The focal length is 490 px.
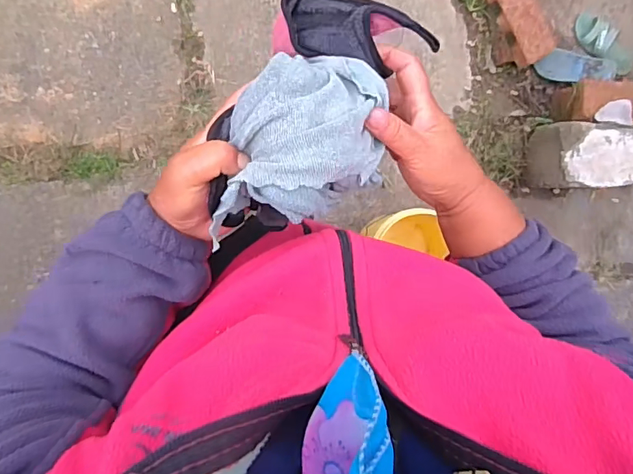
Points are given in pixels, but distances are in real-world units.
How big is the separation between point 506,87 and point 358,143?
130.8 centimetres

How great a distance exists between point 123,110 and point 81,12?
0.275m

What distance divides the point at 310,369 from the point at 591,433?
0.138m

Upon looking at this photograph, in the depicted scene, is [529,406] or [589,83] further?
[589,83]

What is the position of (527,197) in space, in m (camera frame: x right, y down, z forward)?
(0.671, -0.127, 1.551)

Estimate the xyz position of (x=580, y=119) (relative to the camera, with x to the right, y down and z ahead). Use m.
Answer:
(0.735, -0.326, 1.357)

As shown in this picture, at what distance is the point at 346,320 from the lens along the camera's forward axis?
321mm

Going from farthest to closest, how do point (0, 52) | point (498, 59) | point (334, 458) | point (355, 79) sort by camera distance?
point (498, 59) → point (0, 52) → point (355, 79) → point (334, 458)

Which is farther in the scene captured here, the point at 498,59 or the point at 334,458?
the point at 498,59

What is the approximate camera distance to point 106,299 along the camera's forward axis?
353 millimetres

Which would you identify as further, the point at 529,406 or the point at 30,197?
the point at 30,197

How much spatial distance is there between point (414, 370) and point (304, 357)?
0.182 ft

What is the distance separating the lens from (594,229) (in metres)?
1.579

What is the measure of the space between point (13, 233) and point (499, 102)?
1457 mm

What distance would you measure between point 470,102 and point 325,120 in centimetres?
126.6

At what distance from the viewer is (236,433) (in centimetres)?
17.8

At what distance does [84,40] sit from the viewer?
1318 millimetres

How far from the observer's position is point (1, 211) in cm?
132.3

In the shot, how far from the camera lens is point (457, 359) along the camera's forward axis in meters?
0.255

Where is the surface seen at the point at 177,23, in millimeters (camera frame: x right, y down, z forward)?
(-386, -593, 1349)

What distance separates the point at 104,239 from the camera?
365 mm

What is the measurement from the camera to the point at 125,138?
1367mm

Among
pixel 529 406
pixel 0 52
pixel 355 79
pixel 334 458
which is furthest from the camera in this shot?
pixel 0 52
